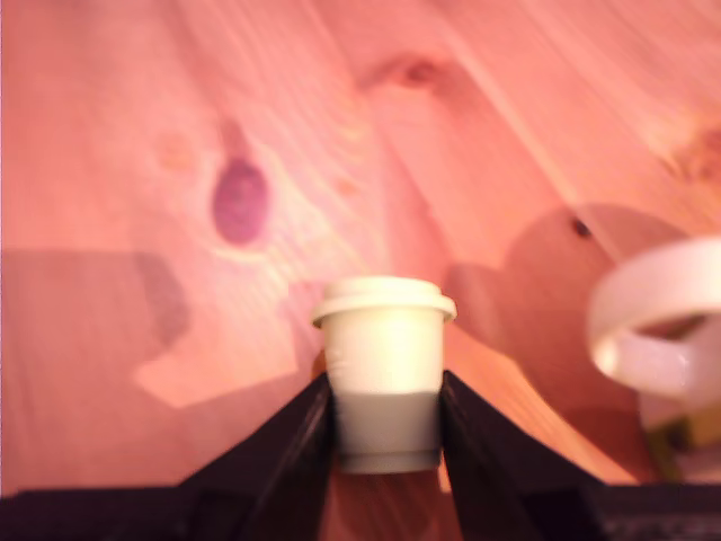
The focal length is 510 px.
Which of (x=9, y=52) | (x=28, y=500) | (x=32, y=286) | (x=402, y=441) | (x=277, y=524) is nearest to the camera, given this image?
(x=28, y=500)

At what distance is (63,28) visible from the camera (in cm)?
18.8

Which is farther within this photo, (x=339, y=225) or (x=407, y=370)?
(x=339, y=225)

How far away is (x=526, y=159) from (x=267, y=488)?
5.97 inches

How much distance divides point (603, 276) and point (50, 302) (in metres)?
0.17

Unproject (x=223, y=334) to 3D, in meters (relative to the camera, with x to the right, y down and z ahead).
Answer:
(-0.039, 0.017, 0.142)

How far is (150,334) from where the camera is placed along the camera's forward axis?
0.458 ft

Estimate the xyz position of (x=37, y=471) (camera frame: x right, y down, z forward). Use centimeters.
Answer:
(-7.8, 4.7, 12.1)

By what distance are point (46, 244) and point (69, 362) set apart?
3.8 cm

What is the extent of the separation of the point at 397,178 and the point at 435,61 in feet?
0.20

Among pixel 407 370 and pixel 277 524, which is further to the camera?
pixel 407 370

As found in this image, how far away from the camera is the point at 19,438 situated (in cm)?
12.4

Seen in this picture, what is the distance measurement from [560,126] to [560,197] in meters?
0.03

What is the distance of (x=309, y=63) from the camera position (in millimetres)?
195

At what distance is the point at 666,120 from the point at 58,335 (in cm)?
22.8

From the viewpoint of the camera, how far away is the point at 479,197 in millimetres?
175

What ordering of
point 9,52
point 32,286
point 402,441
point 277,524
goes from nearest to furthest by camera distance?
point 277,524, point 402,441, point 32,286, point 9,52

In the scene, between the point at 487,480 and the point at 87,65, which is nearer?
the point at 487,480

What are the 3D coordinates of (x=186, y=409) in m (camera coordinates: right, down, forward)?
(-0.046, 0.035, 0.132)

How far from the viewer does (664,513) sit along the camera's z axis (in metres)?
0.05

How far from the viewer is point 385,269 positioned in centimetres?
15.8

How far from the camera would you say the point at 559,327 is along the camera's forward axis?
6.14 inches

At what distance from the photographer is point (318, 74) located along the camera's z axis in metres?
0.19
